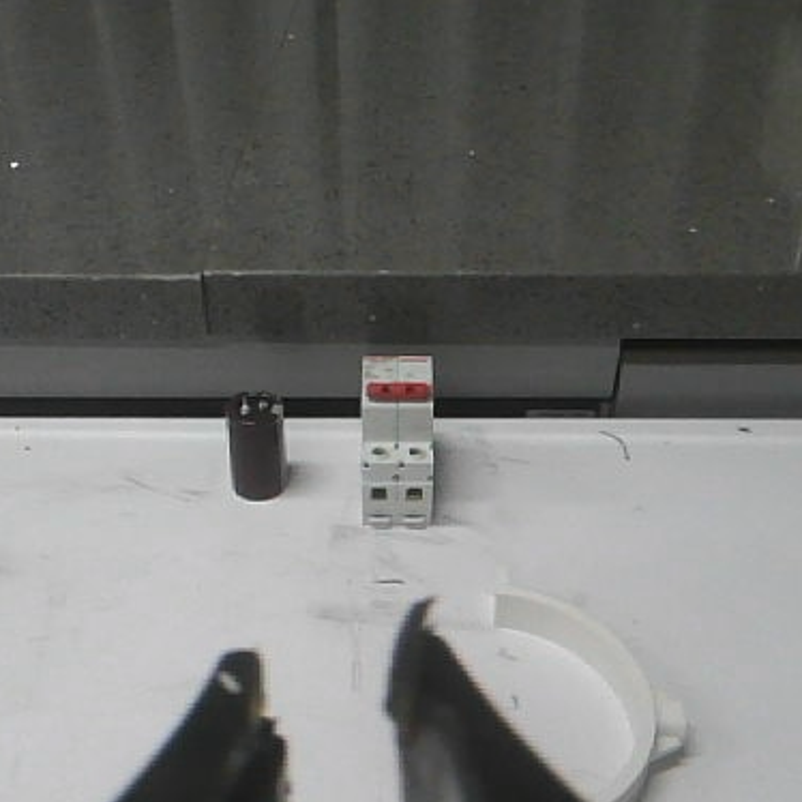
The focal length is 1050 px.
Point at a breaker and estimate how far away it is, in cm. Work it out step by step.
Pixel: (397, 382)
Edge pixels: (397, 357), (397, 524)
Size in the image = 524 - 357 = 167 px
Real size ≈ 8.4 cm
Depth = focal length × real size / size in the image = 1050 × 8.4 / 167 = 52.8 cm
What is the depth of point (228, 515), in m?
0.545
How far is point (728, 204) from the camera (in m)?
0.597
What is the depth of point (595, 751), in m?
0.423
